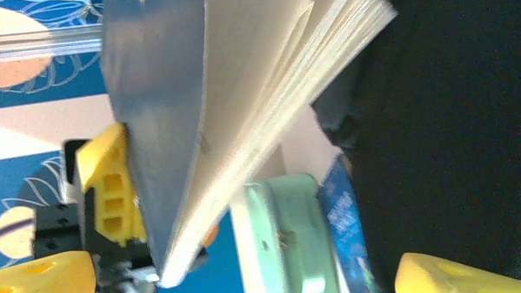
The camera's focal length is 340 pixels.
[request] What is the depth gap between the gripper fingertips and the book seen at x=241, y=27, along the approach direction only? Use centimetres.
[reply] 3.3
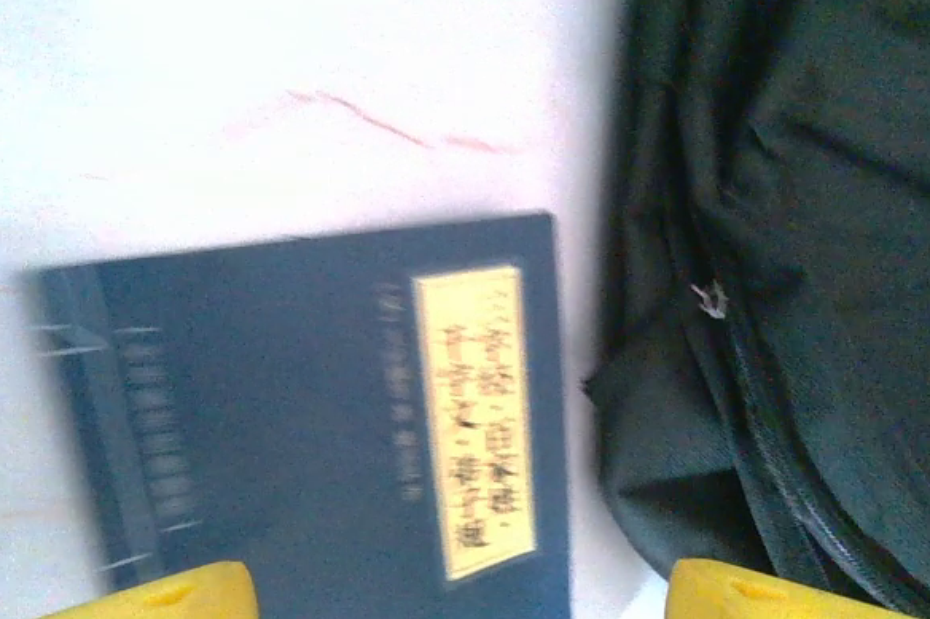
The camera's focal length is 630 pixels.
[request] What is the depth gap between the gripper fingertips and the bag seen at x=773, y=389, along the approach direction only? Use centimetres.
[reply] 10.1
